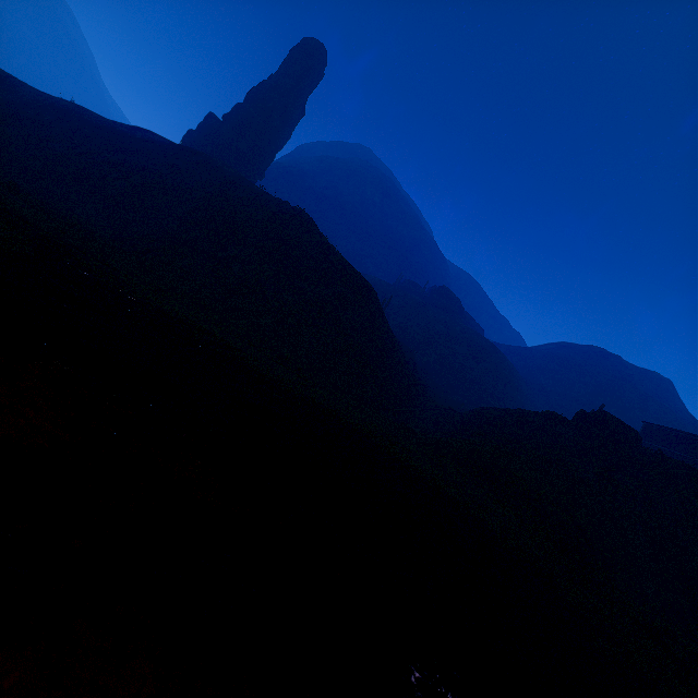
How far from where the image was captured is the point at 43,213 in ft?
62.0

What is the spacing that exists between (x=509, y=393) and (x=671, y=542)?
43010 mm

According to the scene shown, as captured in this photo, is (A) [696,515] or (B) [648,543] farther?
(A) [696,515]

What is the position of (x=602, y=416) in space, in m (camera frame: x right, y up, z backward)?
(20.81, -5.50, -28.64)

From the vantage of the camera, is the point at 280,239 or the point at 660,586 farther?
the point at 280,239

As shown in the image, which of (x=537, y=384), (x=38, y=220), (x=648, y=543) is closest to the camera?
(x=38, y=220)

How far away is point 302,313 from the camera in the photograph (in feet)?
86.3

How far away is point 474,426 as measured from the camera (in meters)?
27.7

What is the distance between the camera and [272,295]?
84.5 ft

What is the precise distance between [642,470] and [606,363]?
68517 millimetres

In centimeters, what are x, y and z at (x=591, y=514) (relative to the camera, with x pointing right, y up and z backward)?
(1252, -852, -1800)

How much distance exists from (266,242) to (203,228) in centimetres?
494

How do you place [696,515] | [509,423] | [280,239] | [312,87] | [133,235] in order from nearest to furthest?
[696,515], [133,235], [509,423], [280,239], [312,87]

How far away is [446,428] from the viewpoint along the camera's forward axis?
30469mm

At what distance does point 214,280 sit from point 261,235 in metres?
7.66

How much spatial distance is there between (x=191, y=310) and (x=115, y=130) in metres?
33.0

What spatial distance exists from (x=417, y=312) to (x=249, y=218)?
127ft

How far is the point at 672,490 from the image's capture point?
20.1m

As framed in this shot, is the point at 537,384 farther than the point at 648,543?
Yes

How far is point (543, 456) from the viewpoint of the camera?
22.5 metres

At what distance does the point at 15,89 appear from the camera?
3425 centimetres

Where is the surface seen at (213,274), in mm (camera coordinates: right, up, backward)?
(-9362, 5151, -24062)

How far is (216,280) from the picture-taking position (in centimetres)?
2392
